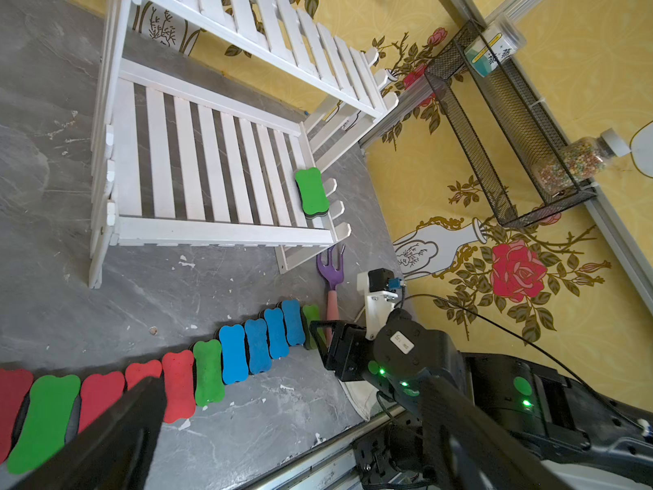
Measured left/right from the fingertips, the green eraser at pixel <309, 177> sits 3.3 cm right.
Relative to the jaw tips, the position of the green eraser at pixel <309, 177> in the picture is higher.
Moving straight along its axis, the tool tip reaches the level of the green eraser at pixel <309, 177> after 34.9 cm.
